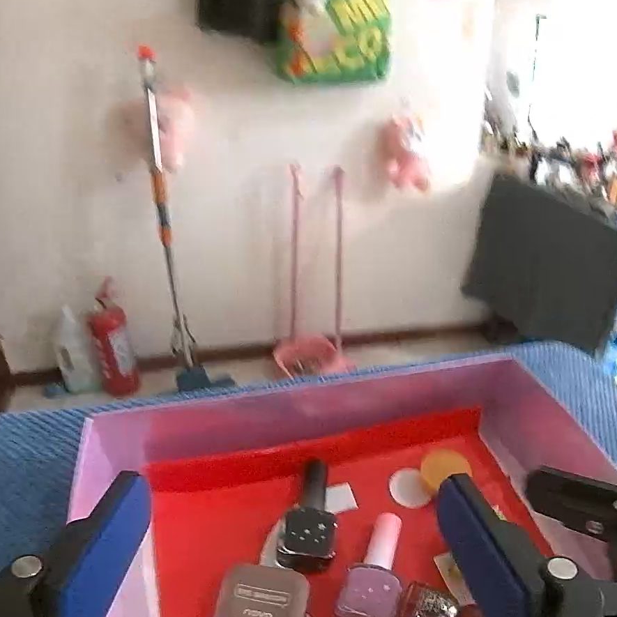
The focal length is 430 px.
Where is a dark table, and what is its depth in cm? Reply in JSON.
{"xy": [546, 268], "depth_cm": 119.4}
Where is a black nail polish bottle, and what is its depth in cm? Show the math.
Position in the image: (311, 532)
Endpoints: (284, 514), (336, 519)
Size in the image = sqrt((336 - 284)**2 + (519 - 514)**2) = 52 px
Physical size ~ 3.1 cm
Depth = focal length * physical size / size in the image = 430 * 3.1 / 52 = 25.6 cm
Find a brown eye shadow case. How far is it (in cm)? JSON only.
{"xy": [262, 602], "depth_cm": 20.1}
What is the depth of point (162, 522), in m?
0.255
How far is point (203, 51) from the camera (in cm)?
93.7
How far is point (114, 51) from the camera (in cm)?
86.9
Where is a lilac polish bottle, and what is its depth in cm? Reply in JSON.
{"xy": [370, 592], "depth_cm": 20.5}
